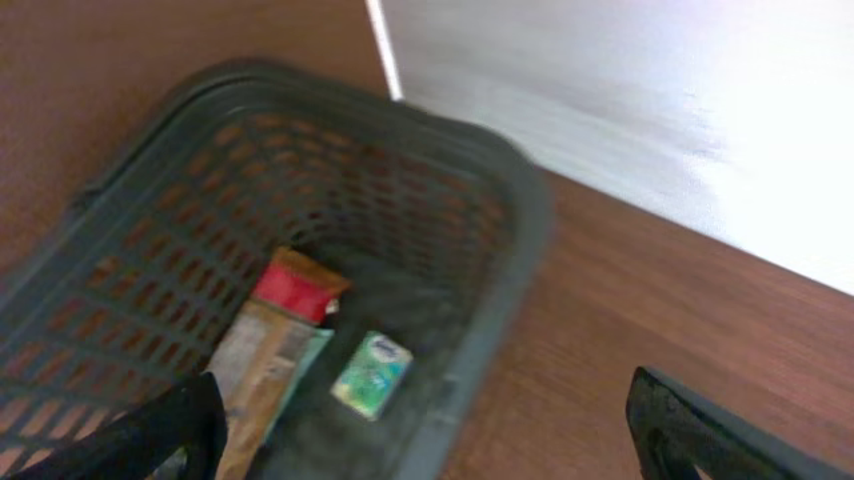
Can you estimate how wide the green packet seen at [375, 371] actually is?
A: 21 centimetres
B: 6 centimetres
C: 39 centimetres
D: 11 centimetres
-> B
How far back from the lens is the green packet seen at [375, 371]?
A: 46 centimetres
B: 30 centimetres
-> A
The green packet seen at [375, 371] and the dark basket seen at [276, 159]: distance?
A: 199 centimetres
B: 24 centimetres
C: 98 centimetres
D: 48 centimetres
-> B
